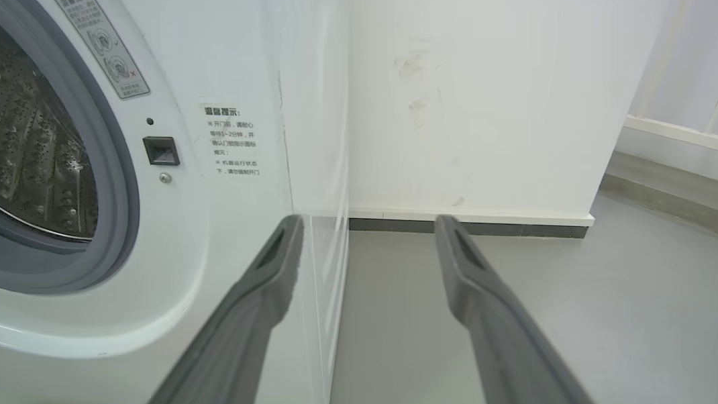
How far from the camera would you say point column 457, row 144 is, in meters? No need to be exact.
Close to 0.85 m.
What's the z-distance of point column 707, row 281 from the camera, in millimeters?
About 779 mm from the camera.
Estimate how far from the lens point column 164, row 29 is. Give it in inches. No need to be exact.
That's 8 in.
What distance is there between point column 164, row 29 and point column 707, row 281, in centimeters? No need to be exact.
They're about 120 cm apart.
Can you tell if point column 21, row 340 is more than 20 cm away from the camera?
yes
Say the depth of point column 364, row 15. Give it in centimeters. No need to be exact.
Roughly 72 cm from the viewpoint.
